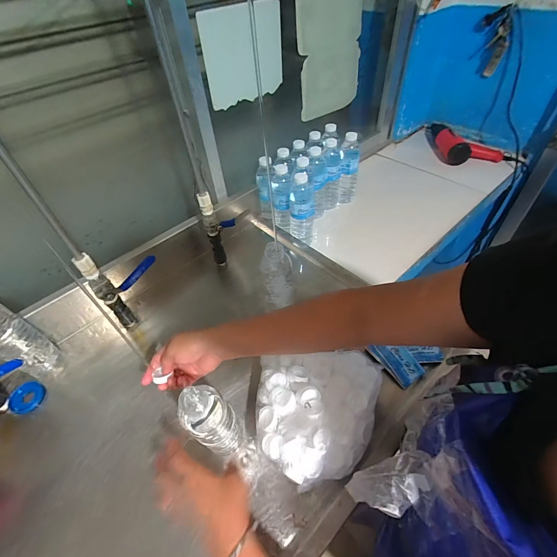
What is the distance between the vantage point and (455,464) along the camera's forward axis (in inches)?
9.09

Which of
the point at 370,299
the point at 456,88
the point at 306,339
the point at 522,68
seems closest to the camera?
the point at 370,299

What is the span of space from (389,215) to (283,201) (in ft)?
1.168

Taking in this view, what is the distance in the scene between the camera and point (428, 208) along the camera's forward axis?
37.07 inches

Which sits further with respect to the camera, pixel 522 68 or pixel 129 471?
pixel 522 68

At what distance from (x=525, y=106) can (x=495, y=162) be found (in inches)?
7.19

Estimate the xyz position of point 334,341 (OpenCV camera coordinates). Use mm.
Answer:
(79, 90, 436)

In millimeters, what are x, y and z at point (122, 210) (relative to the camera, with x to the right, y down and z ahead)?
(-358, -155, 704)

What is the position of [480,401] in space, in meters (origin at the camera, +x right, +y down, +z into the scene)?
(0.161, 0.098, 0.244)

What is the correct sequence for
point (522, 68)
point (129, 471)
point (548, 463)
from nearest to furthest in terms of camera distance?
point (548, 463)
point (129, 471)
point (522, 68)

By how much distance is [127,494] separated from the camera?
18.69 inches

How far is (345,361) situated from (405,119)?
103.2cm

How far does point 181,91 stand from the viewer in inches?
24.16

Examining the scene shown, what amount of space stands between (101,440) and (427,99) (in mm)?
1400

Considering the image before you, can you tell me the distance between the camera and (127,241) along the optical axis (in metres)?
0.707

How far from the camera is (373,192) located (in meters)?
0.996

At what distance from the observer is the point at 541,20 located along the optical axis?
2.829 ft

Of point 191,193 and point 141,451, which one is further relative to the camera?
point 191,193

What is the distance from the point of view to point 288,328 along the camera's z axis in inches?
17.24

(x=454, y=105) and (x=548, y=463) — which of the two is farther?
(x=454, y=105)

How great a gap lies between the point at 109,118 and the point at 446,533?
0.934 m

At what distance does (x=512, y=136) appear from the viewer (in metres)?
1.102

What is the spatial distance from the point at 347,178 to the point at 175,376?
0.705m
